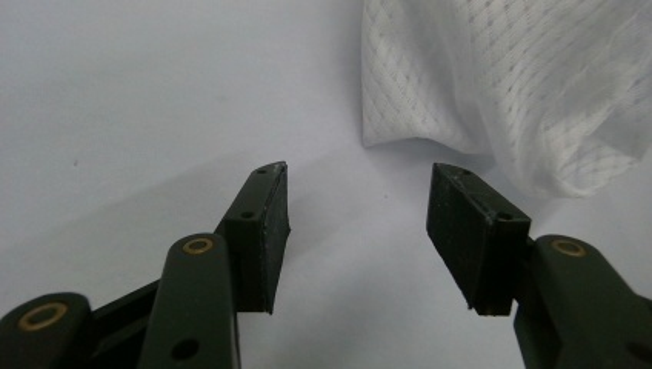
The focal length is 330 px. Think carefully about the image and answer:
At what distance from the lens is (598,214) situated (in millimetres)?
183

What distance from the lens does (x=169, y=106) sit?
0.130 m

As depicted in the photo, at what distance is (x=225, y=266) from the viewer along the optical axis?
0.064 metres

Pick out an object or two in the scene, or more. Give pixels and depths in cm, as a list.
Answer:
- cloth [508, 85]: 12.0 cm

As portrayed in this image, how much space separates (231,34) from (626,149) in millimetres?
168

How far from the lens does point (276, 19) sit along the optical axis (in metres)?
0.161

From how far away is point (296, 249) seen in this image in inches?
4.93

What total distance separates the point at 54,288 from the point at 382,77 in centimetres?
13.5

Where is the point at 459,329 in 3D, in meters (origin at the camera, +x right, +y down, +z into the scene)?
(0.054, 0.059, 0.133)

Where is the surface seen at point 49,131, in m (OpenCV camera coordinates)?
(-0.097, -0.018, 0.116)

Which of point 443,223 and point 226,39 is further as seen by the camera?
point 226,39

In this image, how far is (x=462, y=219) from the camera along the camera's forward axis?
0.083m

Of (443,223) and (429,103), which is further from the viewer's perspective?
(429,103)

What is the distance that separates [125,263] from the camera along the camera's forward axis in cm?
10.8

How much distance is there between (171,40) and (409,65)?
3.98 inches

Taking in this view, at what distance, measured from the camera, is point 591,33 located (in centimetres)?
11.2

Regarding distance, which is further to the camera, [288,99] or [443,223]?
[288,99]

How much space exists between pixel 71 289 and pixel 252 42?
0.119 metres
